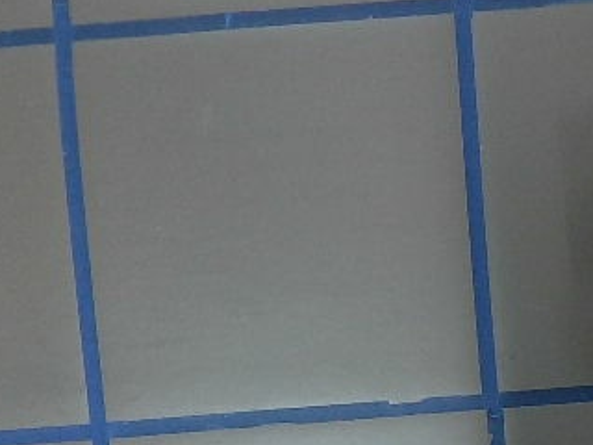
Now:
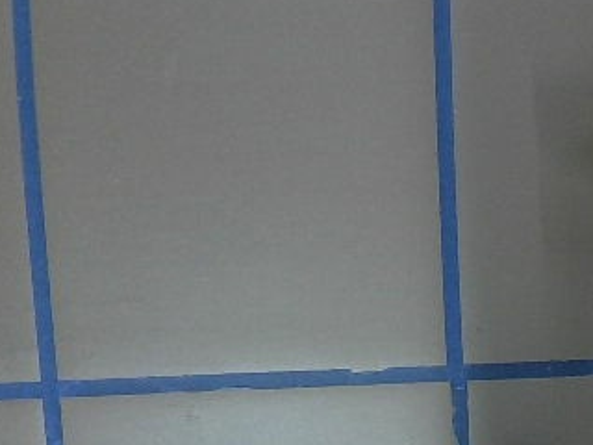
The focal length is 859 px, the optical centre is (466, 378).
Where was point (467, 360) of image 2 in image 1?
[502, 388]
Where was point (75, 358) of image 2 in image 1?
[122, 400]
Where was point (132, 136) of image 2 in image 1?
[172, 185]
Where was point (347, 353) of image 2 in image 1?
[384, 385]
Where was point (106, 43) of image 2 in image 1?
[146, 98]
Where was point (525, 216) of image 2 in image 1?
[553, 245]
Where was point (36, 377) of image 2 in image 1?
[85, 419]
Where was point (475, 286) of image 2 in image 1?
[507, 315]
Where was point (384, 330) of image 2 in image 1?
[420, 362]
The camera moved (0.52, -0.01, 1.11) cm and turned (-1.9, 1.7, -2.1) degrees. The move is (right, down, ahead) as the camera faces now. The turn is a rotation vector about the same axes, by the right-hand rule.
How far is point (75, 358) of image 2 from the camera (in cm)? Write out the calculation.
Match in image 1: (122, 400)
Lens distortion: small
With the camera's turn undone = (122, 400) rotated by (1.9, -1.7, 2.1) degrees = (92, 358)
Shift in x = 92 - 75 = 17 px
Pixels from centre = 92 - 466 = -374 px
Depth = (focal length * move right - pixels from centre * move ahead) / shift = (859 * 0.52 - (-374) * 1.11) / 17 = (446.68 - (-415.14)) / 17 = 861.82 / 17 = 50.7 cm
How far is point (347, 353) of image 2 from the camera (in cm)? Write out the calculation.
Match in image 1: (384, 385)
Lens distortion: small
With the camera's turn undone = (384, 385) rotated by (1.9, -1.7, 2.1) degrees = (358, 353)
Shift in x = 358 - 347 = 11 px
Pixels from centre = 358 - 466 = -108 px
Depth = (focal length * move right - pixels from centre * move ahead) / shift = (859 * 0.52 - (-108) * 1.11) / 11 = (446.68 - (-119.88)) / 11 = 566.56 / 11 = 51.5 cm
